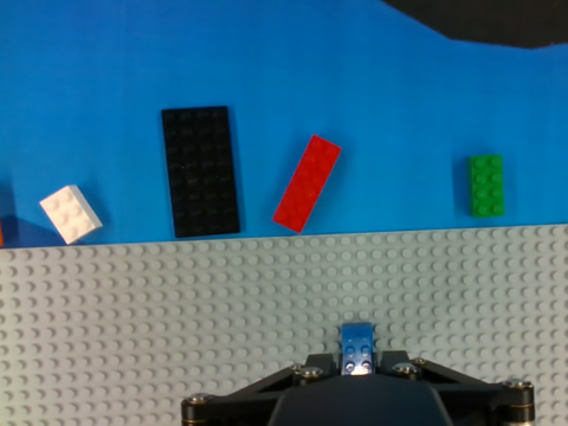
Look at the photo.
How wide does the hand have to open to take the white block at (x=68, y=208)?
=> The white block at (x=68, y=208) has a width of 1.8 cm.
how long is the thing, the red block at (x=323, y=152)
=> The maximum extent of the red block at (x=323, y=152) is roughly 4.7 cm.
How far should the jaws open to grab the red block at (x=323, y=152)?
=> To grasp the red block at (x=323, y=152), the gripper must open about 1.5 cm.
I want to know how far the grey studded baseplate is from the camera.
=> Along the camera's viewing axis, the grey studded baseplate is 27.4 cm out.
